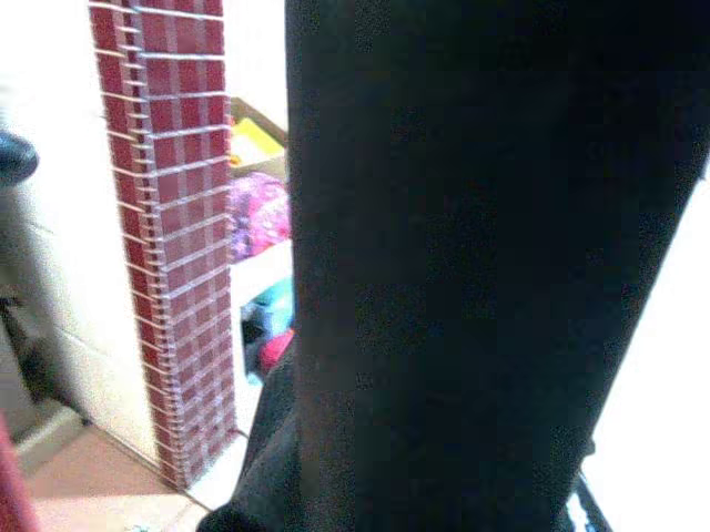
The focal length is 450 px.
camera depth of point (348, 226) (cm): 6.6
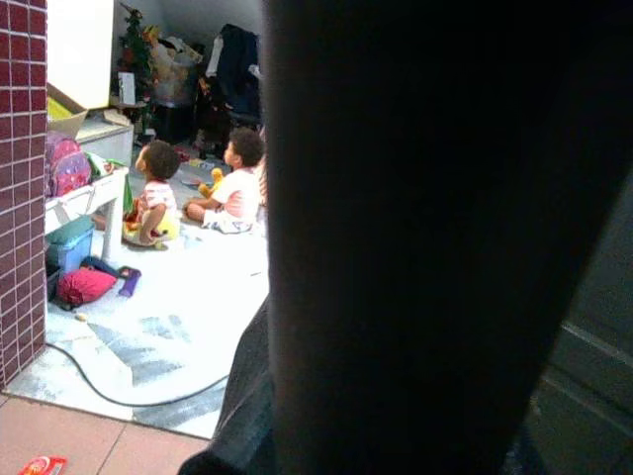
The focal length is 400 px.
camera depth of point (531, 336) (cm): 6.1
